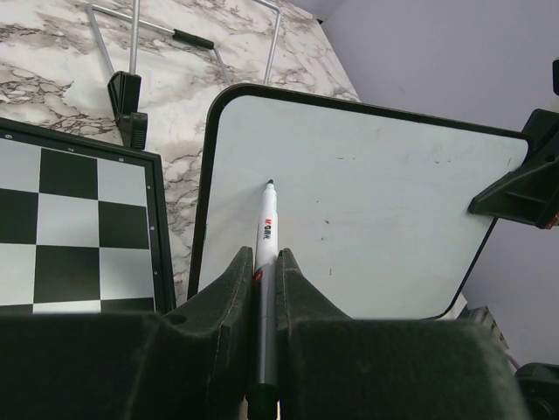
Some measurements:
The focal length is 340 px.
Input: the depth at the spot at pixel (213, 300), in cm? Digits only.
Output: 9.1
Input: Give me the range from the camera to the spot at pixel (312, 237). Give it in cm. Digits only.
Output: 24.2
Input: Which of the spot at pixel (414, 67) or the spot at pixel (19, 37) is the shorter distance from the camera?
Output: spot at pixel (19, 37)
Input: Which is further off, the spot at pixel (1, 144) or the spot at pixel (210, 368)?
Output: spot at pixel (1, 144)
Input: What's the camera's distance to the spot at pixel (14, 159), in cm? Digits only.
Output: 21.6
Input: How far is the spot at pixel (1, 144) located from the spot at pixel (210, 368), in cm? Digits only.
Output: 24.4
Input: Distance between the spot at pixel (19, 37) and the spot at pixel (14, 159) please
Give it in cm. Digits only.
Output: 13.2
